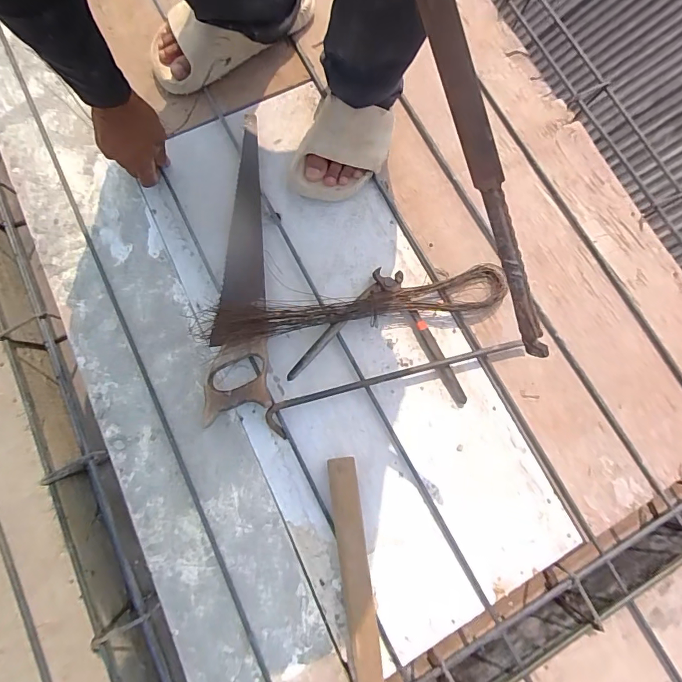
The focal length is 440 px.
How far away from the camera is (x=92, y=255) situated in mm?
621

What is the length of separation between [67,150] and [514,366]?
0.747m

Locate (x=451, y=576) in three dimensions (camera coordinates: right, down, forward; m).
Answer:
(0.141, 0.299, 0.606)

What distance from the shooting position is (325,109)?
61.6 cm

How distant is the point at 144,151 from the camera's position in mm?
567

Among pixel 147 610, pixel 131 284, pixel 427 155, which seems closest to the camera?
pixel 147 610

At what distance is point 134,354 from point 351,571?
15.77 inches

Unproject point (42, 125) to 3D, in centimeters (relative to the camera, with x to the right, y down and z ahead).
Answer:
(-46.1, -33.3, 63.1)

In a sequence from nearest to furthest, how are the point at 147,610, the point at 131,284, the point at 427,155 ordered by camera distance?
the point at 147,610 → the point at 131,284 → the point at 427,155

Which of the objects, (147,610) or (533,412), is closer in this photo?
(147,610)

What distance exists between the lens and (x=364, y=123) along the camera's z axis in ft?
2.020

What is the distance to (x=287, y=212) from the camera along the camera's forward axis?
0.660m

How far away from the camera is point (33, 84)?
0.631m

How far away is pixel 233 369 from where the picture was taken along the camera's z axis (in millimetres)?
621

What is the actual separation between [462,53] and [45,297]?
735 mm

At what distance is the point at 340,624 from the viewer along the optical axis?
0.591 metres

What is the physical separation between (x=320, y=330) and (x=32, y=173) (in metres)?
0.496

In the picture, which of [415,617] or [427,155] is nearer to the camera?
[415,617]

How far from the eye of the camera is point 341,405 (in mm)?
629

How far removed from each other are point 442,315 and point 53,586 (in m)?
0.625

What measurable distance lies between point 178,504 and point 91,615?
15.2 cm

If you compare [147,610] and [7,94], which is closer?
[147,610]

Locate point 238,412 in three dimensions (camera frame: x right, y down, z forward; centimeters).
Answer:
(-14.3, 9.6, 62.2)
